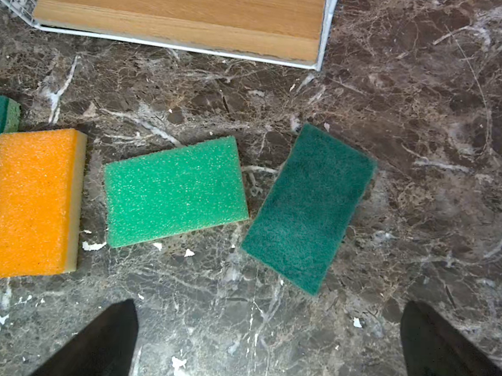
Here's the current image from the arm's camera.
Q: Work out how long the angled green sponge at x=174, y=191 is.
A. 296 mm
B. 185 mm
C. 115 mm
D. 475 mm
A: C
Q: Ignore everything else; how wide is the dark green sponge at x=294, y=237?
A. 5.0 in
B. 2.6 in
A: B
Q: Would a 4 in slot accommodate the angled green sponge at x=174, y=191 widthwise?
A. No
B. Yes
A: B
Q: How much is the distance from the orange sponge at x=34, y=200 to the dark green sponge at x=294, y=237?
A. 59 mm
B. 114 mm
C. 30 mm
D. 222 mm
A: D
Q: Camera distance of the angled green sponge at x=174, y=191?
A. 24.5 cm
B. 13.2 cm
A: A
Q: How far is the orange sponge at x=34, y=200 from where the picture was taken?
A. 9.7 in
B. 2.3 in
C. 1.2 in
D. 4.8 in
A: A
